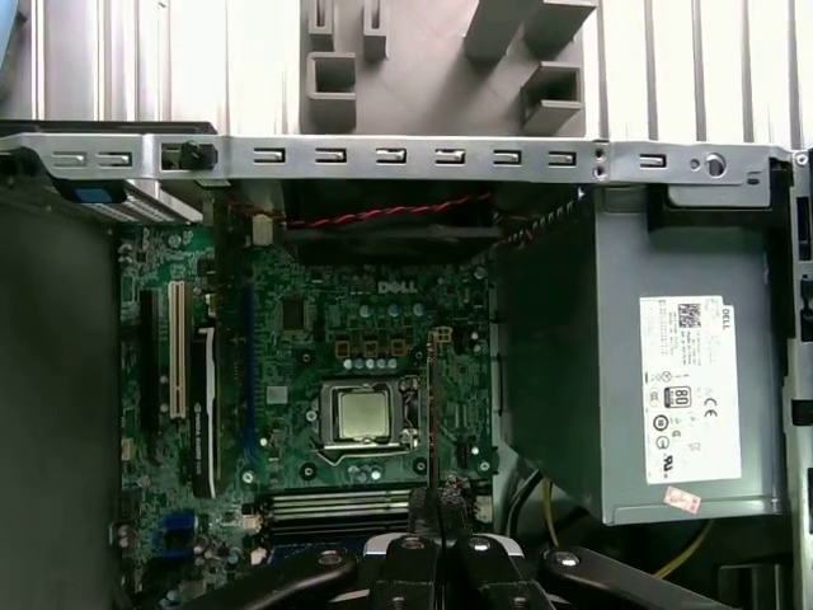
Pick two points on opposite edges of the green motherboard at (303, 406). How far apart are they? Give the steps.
Real span ~ 24.3 cm
Edge pixels: (122, 415), (490, 397)
Span in pixels = sqrt((490 - 122)**2 + (415 - 397)**2) = 368 px
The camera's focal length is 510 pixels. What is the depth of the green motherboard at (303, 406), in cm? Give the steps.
Depth = focal length * real span / span in pixels = 510 * 24.3 / 368 = 33.7 cm
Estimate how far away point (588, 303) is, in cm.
21.7
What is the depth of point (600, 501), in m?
0.21
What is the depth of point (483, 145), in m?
0.19
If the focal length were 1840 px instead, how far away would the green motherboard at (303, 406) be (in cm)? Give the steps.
Depth = focal length * real span / span in pixels = 1840 * 24.3 / 368 = 121.5 cm
